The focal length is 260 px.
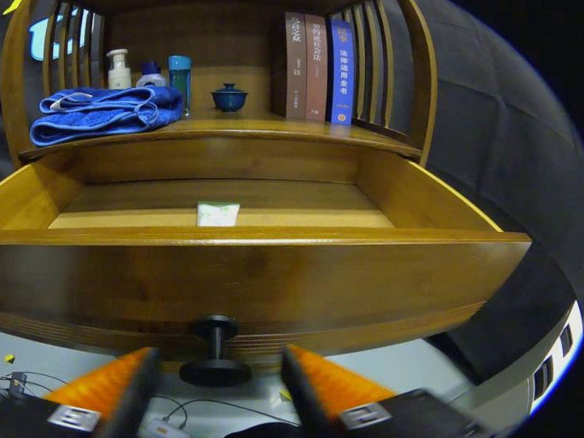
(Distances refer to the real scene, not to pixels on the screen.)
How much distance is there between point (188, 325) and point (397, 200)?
0.318m

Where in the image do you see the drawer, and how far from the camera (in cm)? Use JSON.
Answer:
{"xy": [216, 270], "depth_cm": 11.2}

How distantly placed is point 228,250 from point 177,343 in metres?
0.089

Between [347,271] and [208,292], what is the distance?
0.070m

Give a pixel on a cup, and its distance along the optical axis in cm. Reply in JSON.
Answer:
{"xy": [230, 98], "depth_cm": 42.9}

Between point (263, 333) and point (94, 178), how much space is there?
1.309 feet

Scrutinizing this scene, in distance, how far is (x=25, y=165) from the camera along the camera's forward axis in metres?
0.196

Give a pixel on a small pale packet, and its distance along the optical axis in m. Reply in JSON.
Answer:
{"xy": [217, 213], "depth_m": 0.311}

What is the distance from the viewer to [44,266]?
8.9 cm

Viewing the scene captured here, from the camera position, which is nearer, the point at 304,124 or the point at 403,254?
the point at 403,254

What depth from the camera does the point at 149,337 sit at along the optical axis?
12.9 cm

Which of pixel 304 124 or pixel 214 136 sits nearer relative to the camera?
pixel 214 136

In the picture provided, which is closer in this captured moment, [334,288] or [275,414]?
[334,288]

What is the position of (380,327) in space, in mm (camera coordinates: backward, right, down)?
(-167, 68, 84)

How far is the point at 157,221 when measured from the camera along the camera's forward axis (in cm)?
28.7

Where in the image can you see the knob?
(216, 351)

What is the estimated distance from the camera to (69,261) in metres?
0.092

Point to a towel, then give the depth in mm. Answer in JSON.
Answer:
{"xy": [102, 112], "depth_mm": 216}

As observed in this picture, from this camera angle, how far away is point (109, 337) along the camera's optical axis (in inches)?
4.85

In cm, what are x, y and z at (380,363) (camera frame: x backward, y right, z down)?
(-83.0, 37.9, 59.5)

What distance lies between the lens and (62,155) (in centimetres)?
26.7

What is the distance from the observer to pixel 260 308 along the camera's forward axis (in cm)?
13.1
